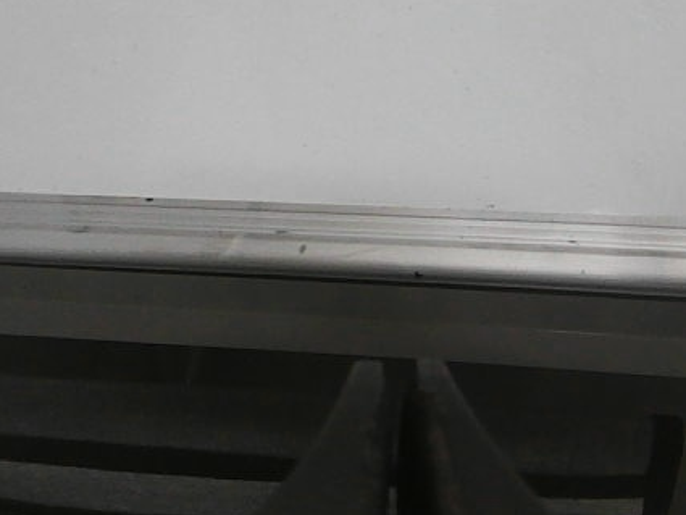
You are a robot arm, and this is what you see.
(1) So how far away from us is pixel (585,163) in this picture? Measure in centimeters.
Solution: 21.4 centimeters.
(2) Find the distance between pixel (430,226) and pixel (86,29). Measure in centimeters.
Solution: 11.9 centimeters.
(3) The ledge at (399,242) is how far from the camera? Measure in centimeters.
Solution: 22.6 centimeters.
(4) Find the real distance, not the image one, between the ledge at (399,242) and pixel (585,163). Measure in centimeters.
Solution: 5.6 centimeters.
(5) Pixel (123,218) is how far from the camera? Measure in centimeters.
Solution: 24.2 centimeters.
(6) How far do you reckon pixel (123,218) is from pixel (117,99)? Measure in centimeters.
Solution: 3.6 centimeters.
